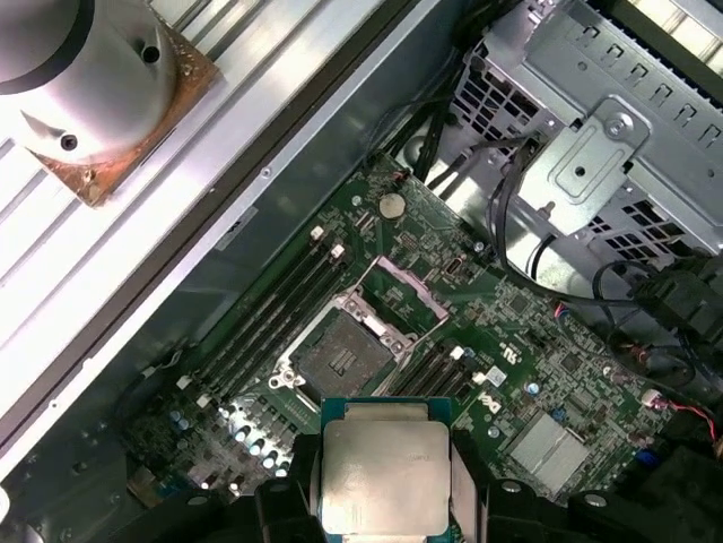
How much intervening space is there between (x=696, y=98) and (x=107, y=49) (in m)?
0.378

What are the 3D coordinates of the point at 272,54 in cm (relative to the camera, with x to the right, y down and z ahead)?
(-7.4, -18.9, 38.0)

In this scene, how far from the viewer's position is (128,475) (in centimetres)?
31.2

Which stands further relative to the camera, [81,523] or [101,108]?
[101,108]

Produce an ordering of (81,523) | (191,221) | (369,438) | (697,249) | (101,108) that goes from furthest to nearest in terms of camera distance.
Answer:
(101,108) > (697,249) > (81,523) > (191,221) > (369,438)

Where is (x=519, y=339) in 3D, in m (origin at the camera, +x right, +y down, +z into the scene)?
(0.122, 0.049, 0.341)

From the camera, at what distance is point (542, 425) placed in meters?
0.326

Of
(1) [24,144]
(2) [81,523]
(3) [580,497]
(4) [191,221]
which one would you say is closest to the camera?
(3) [580,497]

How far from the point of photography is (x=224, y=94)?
37.8 cm

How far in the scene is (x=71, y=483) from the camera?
0.241 metres

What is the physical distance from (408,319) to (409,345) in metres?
0.020

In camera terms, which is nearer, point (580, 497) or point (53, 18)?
point (580, 497)

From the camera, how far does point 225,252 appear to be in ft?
0.825

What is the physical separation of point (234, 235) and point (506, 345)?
8.57 inches

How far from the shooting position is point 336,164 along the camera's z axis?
300 mm

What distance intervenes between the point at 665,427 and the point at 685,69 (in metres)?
0.248

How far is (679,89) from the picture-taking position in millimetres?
268

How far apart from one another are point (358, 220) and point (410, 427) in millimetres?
219

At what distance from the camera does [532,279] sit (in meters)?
0.347

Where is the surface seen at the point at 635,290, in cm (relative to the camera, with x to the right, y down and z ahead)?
(18.2, 0.9, 29.2)

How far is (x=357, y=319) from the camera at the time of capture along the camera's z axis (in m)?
0.340

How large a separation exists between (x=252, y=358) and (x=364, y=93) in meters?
0.212

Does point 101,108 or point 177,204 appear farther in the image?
point 177,204
